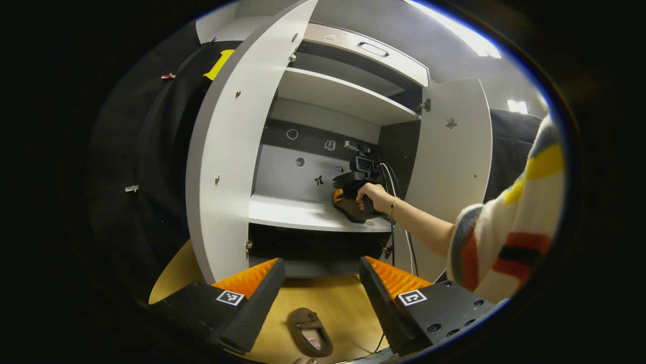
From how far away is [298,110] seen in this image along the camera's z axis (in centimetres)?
58.6

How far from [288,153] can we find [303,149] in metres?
0.060

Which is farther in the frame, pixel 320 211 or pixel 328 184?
pixel 328 184

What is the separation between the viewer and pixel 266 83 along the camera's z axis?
0.216m

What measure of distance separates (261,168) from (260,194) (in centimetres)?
12.1

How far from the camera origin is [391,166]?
0.583 meters

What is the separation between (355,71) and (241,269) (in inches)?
32.06

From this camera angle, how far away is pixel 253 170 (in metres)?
0.344

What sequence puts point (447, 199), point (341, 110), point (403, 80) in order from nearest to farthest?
point (447, 199), point (403, 80), point (341, 110)

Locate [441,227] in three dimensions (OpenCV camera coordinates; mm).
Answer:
(234, 94, 246)

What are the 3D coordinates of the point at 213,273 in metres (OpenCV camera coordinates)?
(-0.131, 0.119, 0.133)

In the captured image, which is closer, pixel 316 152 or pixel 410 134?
pixel 410 134

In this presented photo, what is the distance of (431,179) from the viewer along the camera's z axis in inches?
14.99

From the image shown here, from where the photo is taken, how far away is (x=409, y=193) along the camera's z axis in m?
0.463

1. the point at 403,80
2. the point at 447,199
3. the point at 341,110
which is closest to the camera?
the point at 447,199

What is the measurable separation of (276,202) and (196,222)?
41.2 centimetres

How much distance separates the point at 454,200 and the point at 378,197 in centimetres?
20.1

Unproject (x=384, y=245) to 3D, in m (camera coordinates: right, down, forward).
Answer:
(0.219, 0.243, 0.510)

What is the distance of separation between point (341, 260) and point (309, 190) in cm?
34.2

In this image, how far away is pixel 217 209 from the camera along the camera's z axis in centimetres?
15.4

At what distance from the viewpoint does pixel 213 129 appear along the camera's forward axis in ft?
0.348

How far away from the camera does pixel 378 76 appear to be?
0.463m

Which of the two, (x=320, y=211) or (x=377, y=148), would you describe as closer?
(x=320, y=211)
